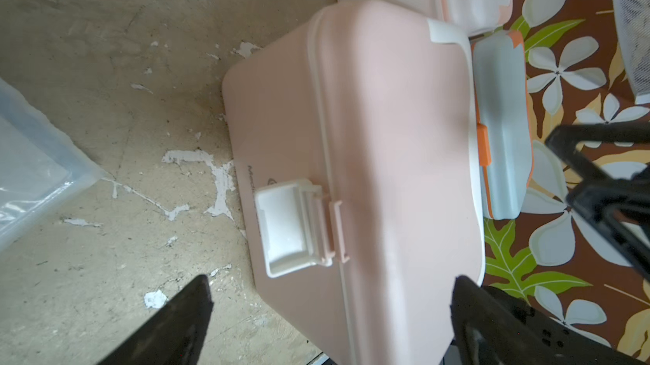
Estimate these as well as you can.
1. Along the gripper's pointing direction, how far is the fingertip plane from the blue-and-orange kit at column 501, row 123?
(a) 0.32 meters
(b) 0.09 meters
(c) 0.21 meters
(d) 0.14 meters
c
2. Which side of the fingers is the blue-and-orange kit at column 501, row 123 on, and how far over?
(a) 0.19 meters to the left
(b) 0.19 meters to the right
b
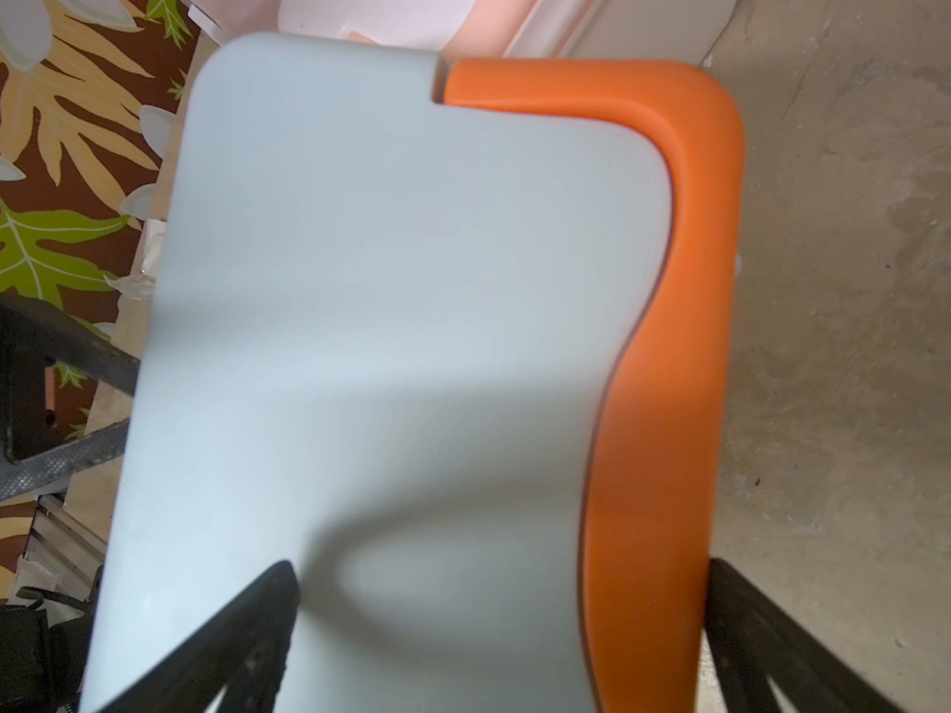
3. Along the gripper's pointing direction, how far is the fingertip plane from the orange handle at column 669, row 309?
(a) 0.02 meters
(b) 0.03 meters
a
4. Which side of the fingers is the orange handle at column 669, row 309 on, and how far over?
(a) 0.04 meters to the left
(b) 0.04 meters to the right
b
